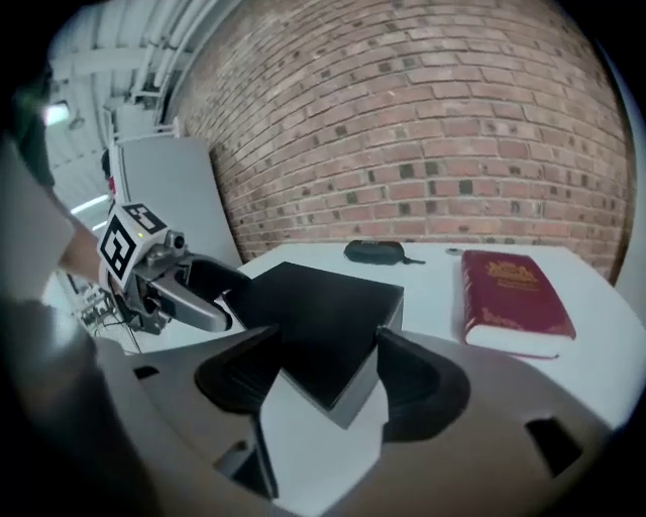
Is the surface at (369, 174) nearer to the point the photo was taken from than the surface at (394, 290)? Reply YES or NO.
NO
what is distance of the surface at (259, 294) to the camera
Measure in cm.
18.2 cm
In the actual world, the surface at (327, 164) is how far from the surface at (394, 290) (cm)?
51.9 cm
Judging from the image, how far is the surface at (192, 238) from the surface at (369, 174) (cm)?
91.5 cm
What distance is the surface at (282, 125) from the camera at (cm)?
50.9 cm
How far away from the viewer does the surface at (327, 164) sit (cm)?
50.9 cm
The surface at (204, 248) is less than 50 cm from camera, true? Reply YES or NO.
NO
